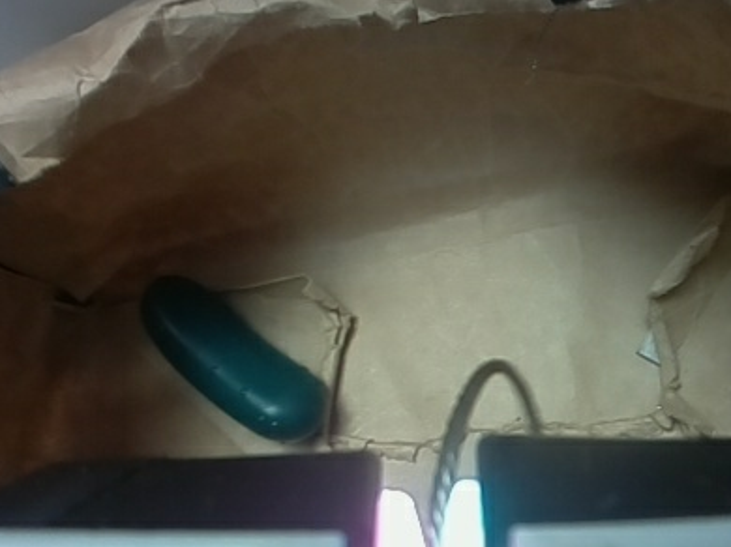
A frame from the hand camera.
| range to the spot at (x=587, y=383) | 182 millimeters. |
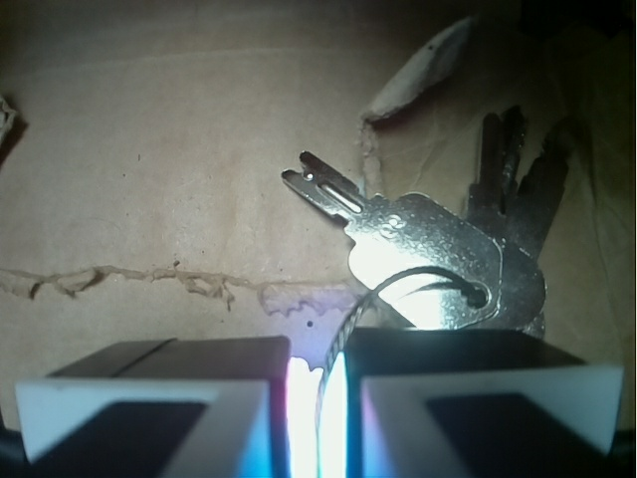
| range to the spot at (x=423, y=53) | 61 millimeters. |
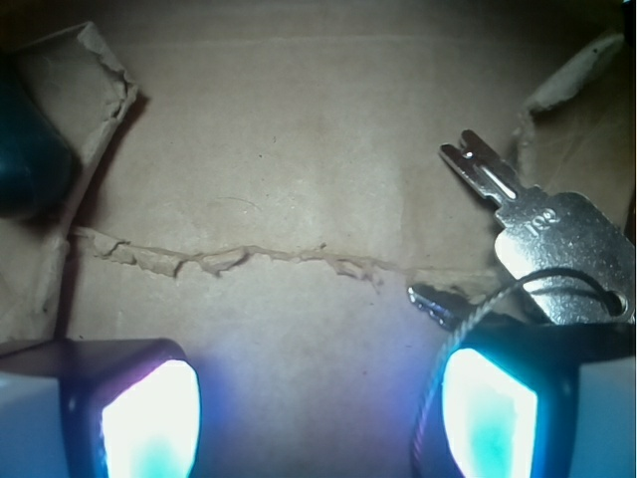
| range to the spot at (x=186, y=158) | 82 millimeters. |
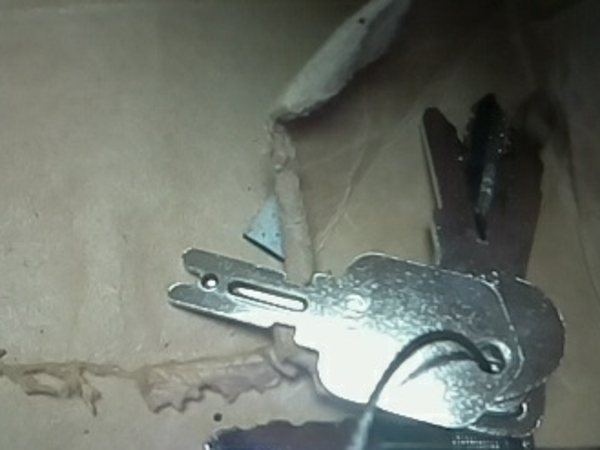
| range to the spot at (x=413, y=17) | 106 millimeters. |
